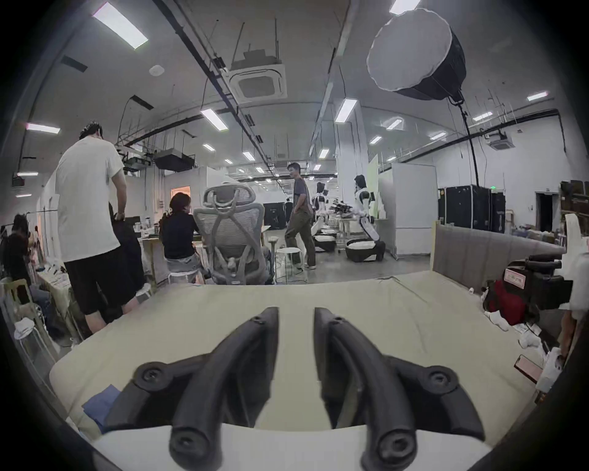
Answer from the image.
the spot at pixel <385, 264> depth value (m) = 2.70
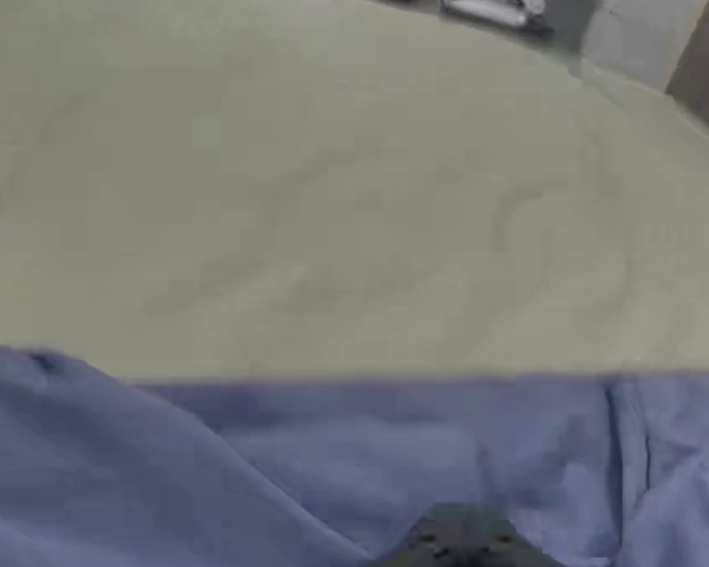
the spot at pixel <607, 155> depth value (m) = 0.49
